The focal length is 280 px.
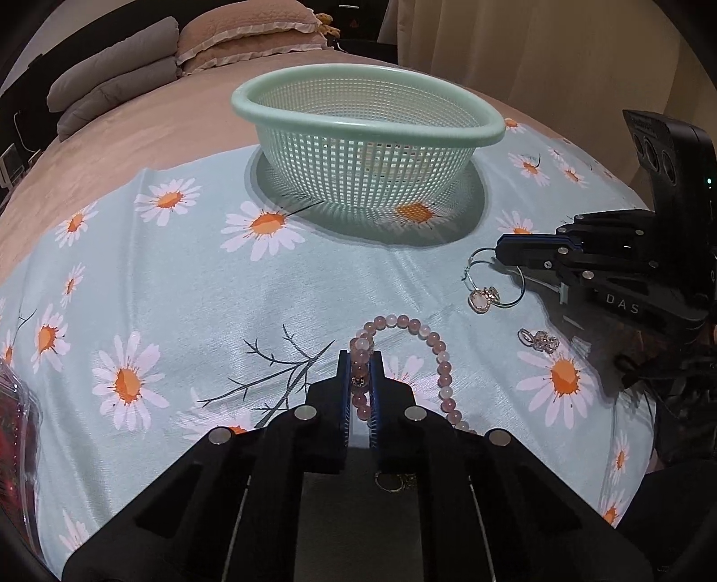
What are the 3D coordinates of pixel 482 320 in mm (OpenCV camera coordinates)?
(71, 16, 146)

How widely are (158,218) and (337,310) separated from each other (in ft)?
0.508

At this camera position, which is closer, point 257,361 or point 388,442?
point 388,442

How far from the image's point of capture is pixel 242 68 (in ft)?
1.987

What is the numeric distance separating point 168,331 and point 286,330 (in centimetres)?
6.6

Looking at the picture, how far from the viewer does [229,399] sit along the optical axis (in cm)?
10.8

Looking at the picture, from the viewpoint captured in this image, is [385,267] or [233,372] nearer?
[233,372]

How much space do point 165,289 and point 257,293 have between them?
59 millimetres

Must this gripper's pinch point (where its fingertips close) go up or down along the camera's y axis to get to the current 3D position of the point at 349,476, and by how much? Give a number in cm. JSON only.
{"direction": "down", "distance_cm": 4.0}

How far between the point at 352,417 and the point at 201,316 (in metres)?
0.092

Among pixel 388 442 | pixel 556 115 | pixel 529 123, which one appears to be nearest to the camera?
pixel 388 442

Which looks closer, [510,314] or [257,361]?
[257,361]

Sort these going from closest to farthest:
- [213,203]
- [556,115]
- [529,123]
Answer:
[213,203]
[529,123]
[556,115]

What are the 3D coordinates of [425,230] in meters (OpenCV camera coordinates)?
(0.047, -0.042, 0.185)

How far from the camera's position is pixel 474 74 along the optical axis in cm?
95.2

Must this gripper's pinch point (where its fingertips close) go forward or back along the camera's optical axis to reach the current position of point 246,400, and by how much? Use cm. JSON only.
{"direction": "back", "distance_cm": 2.1}

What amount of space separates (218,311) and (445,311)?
123mm

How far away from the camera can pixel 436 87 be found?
0.697 feet

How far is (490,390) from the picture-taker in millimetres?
119

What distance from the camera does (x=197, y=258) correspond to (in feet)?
0.485

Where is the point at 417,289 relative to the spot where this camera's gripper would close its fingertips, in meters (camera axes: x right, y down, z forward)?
(0.034, -0.036, 0.025)

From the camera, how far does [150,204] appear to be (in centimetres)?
16.8

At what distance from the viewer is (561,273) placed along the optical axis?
132 mm

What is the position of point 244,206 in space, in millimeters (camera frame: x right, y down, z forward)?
(-81, -61, 179)

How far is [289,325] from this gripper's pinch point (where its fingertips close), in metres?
0.038

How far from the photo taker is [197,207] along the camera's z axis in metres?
0.174

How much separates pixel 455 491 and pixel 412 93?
31.5cm
